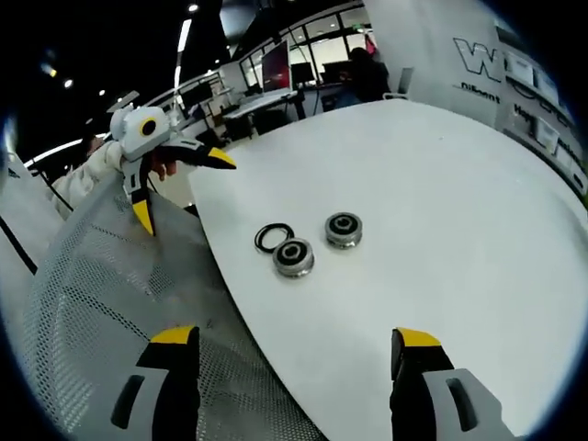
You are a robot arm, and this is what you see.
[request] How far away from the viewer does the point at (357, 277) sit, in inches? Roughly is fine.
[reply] Measured from the camera, the point at (357, 277) is 7 in away.
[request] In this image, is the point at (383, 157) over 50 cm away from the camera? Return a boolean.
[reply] false
